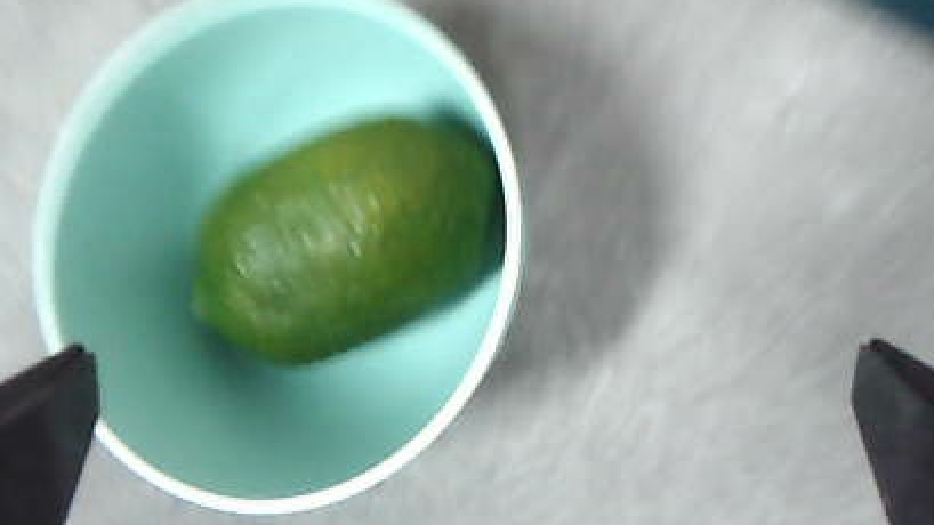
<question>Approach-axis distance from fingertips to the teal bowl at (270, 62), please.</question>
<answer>15.5cm ahead.</answer>
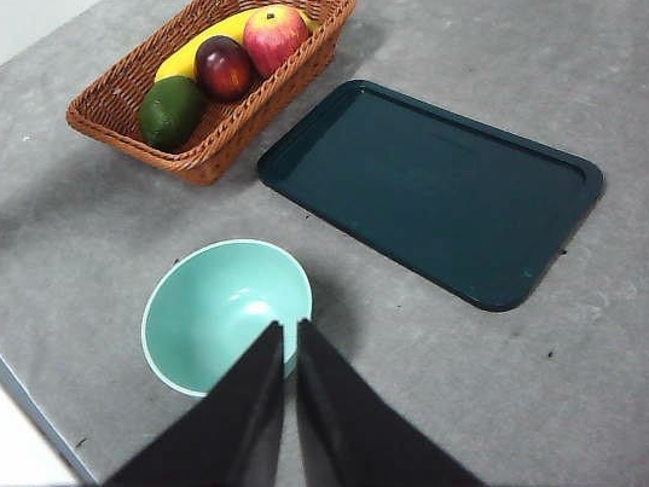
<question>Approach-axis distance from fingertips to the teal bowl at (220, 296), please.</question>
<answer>26.9cm ahead.</answer>
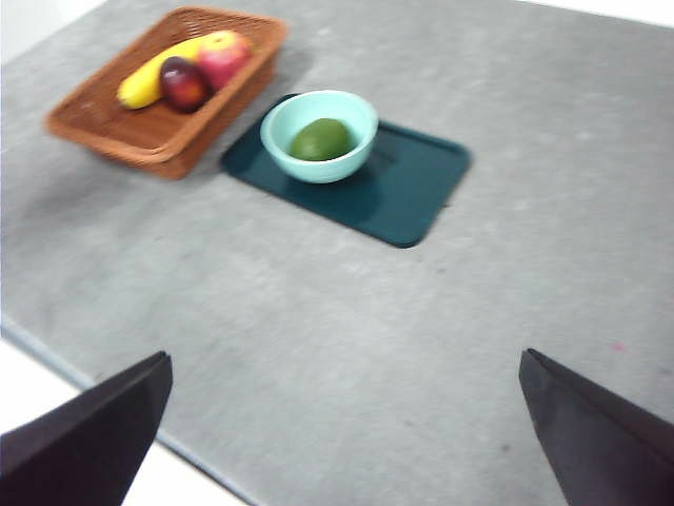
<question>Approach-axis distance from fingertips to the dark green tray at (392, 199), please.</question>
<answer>40.0cm ahead.</answer>
